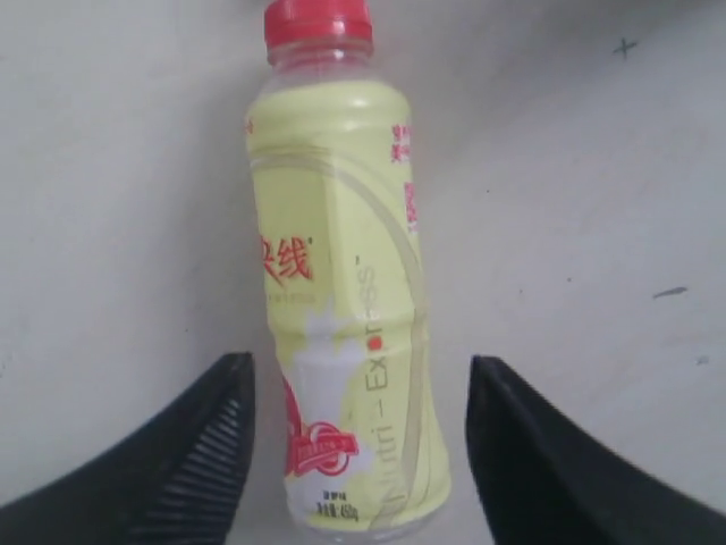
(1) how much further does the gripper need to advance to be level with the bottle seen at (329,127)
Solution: Roughly 9 cm.
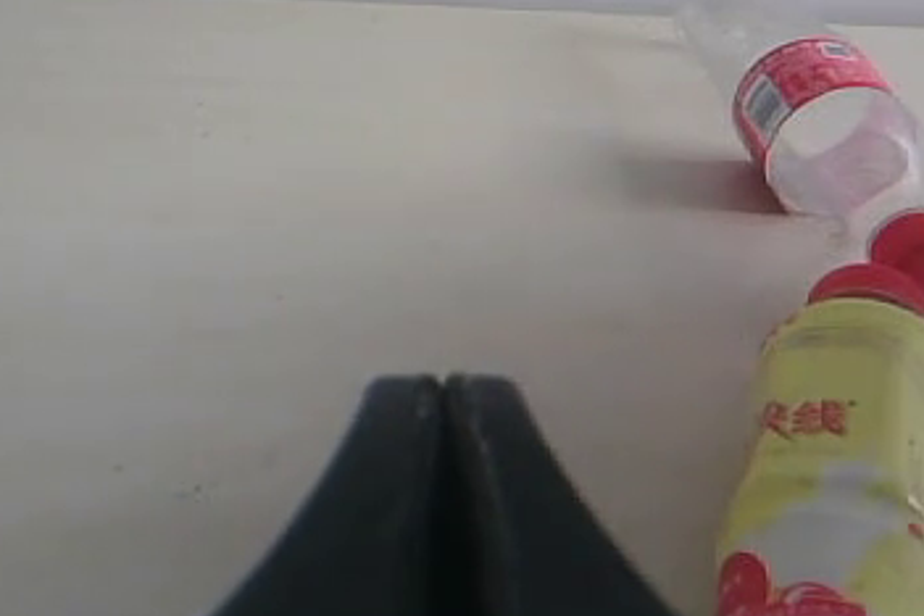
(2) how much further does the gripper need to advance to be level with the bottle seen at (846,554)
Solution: Roughly 15 cm.
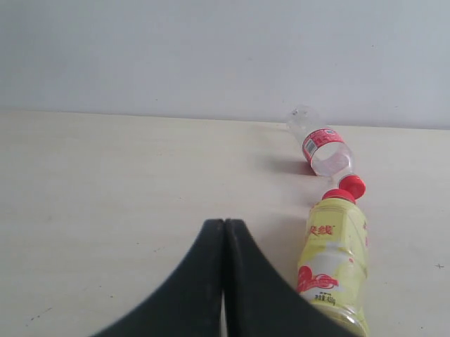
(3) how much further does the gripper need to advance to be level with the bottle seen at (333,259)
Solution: Roughly 16 cm.
